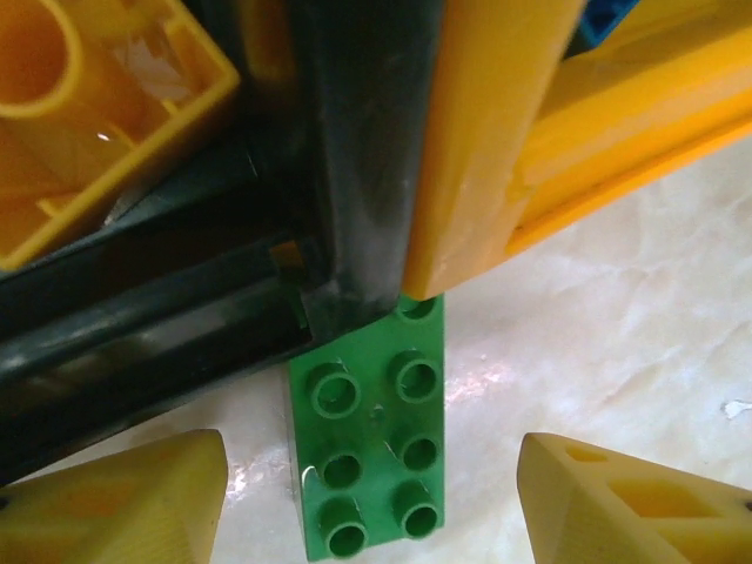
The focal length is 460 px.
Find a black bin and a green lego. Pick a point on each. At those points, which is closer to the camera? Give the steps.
Black bin: pixel (353, 153), depth ≈ 3.6 cm
Green lego: pixel (370, 441), depth ≈ 9.2 cm
Compare the depths: 3.6 < 9.2
Closer: black bin
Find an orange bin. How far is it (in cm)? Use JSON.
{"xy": [494, 119], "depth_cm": 3.9}
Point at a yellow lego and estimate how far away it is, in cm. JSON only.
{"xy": [93, 107], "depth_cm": 4.7}
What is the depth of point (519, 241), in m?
0.072
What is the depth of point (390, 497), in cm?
9.6
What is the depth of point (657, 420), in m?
0.143
